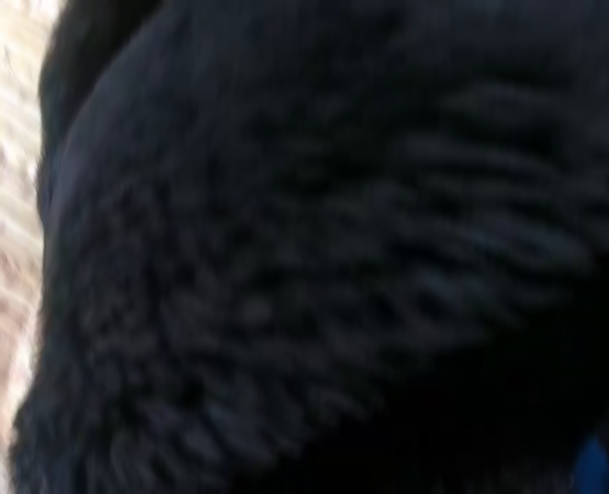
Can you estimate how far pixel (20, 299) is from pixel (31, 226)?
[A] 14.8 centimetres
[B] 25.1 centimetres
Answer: [B] 25.1 centimetres
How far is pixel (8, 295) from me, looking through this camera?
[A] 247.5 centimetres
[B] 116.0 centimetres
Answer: [B] 116.0 centimetres
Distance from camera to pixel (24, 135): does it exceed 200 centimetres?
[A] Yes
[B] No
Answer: [B] No
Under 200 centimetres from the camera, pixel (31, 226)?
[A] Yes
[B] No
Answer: [A] Yes
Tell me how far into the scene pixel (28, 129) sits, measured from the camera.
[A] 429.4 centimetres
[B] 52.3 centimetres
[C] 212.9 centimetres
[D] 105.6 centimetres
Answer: [D] 105.6 centimetres
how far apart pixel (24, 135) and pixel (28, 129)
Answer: 2.1 centimetres
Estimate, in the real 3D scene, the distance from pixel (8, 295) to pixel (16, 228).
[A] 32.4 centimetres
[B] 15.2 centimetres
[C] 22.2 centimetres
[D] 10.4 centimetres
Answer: [C] 22.2 centimetres
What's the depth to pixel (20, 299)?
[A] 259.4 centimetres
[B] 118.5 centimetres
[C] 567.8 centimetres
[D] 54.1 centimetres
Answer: [B] 118.5 centimetres
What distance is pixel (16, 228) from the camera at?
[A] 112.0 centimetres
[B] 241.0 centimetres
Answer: [A] 112.0 centimetres
